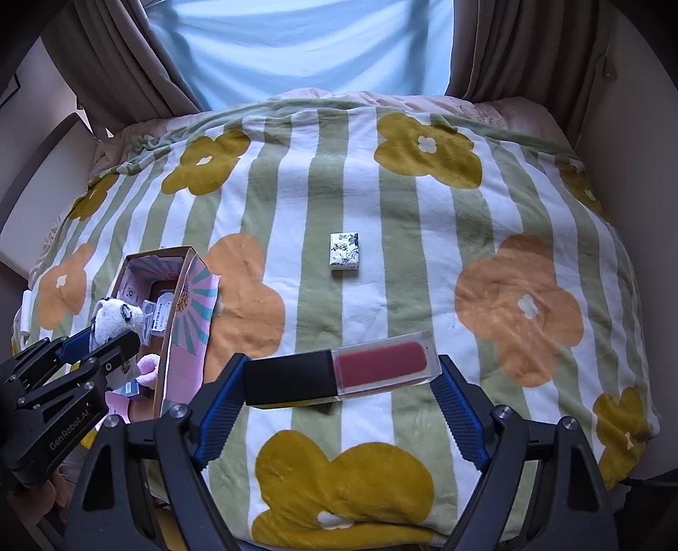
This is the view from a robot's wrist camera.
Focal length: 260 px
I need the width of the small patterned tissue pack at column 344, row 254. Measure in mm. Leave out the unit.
48

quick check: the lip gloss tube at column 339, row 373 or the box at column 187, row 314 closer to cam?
lip gloss tube

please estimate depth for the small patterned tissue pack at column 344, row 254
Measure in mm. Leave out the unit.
422

